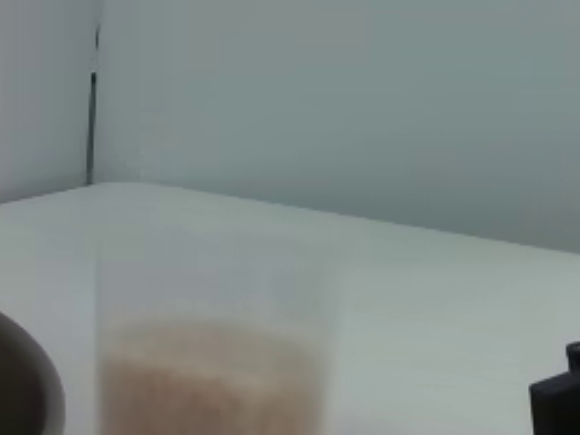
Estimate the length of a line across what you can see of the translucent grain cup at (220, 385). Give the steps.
True span: about 6.0 cm
Endpoints: (102, 381), (326, 389)
Span in the image = sqrt((326 - 102)^2 + (389 - 381)^2) = 224 px
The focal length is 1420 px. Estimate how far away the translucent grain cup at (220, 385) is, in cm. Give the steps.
Depth = focal length * true span / span in the image = 1420 * 6.0 / 224 = 38.0 cm
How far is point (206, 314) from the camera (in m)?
0.363
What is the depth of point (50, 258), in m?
0.705
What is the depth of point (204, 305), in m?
0.362
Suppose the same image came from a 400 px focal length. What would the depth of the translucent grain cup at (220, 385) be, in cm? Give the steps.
Depth = focal length * true span / span in the image = 400 * 6.0 / 224 = 10.7 cm
